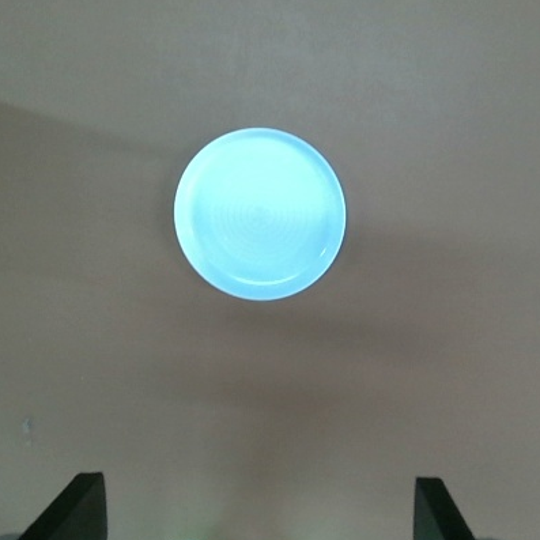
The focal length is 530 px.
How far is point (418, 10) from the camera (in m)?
0.516
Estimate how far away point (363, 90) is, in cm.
54.1
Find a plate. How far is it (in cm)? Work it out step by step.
Pixel: (259, 211)
Opposite edges: (259, 128), (259, 299)
Apparent size = 299 - 128 = 171 px
True size: about 18.6 cm
Distance from the camera = focal length * true size / apparent size = 530 * 18.6 / 171 = 57.6 cm
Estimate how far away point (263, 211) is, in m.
0.581
